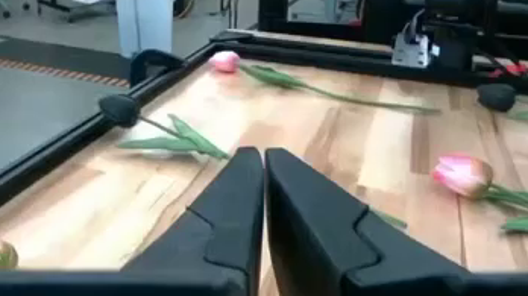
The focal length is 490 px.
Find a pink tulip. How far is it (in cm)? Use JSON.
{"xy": [463, 173], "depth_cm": 42.3}
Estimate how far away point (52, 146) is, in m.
0.480
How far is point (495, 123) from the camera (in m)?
0.581
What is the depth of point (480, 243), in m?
0.371
